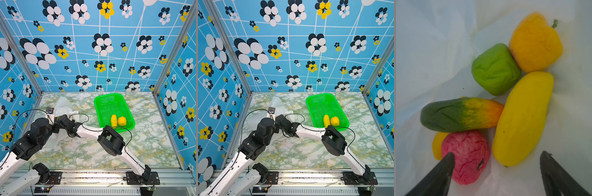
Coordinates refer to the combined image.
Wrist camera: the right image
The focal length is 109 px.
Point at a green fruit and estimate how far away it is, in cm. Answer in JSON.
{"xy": [496, 69], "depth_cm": 14.8}
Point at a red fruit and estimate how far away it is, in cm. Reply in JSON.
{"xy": [467, 156], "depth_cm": 13.6}
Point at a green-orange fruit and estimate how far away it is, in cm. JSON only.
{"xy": [460, 114], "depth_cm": 14.4}
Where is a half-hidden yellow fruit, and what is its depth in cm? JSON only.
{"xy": [437, 146], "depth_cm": 19.8}
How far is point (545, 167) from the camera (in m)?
0.083
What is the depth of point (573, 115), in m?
0.137
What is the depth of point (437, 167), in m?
0.073
